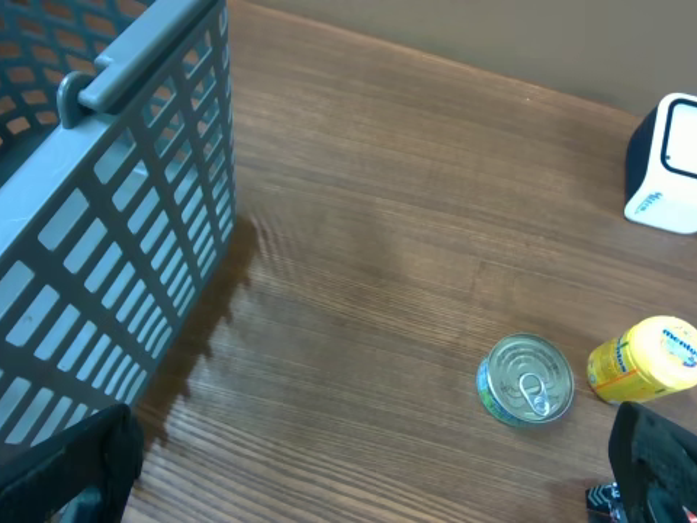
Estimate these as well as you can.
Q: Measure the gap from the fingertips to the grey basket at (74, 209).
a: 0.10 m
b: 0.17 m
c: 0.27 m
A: b: 0.17 m
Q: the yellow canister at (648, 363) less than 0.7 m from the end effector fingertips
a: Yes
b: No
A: a: Yes
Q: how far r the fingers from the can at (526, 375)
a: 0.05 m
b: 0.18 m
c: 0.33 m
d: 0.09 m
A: c: 0.33 m
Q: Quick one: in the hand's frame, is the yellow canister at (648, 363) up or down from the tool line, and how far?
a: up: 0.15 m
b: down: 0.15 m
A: b: down: 0.15 m
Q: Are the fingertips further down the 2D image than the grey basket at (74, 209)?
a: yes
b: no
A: a: yes
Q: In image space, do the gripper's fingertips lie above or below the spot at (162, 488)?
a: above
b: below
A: a: above
